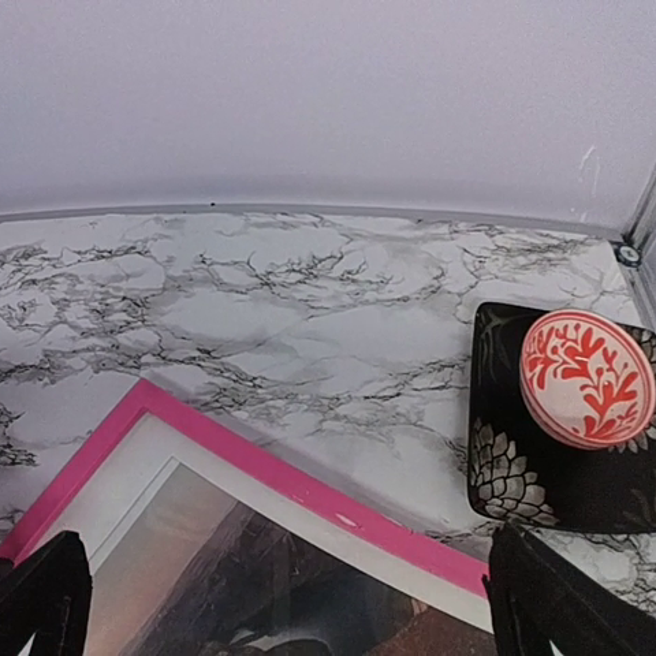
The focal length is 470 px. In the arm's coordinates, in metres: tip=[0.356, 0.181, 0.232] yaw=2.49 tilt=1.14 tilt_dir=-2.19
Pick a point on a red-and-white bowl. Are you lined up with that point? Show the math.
Red-and-white bowl: pixel (586, 375)
Going straight down, the gripper lands at: (313, 619)
Error right in the image ≈ 0.232 m
Error up in the image ≈ 0.154 m
Image right, in the arm's axes = (cos(yaw), sin(yaw)) = (cos(2.49), sin(2.49)) = (-0.795, 0.606)
Image up, in the arm's axes = (-sin(yaw), cos(yaw)) = (-0.606, -0.795)
Move = error right × image right + error up × image up = 0.232 × (-0.795, 0.606) + 0.154 × (-0.606, -0.795) = (-0.278, 0.018) m
Target = tip + move = (0.356, 0.181) + (-0.278, 0.018) = (0.078, 0.199) m
Distance to move = √((-0.278)² + 0.018²) = 0.279 m
Lined up (within 0.02 m)? 0.279 ≥ 0.02, so no
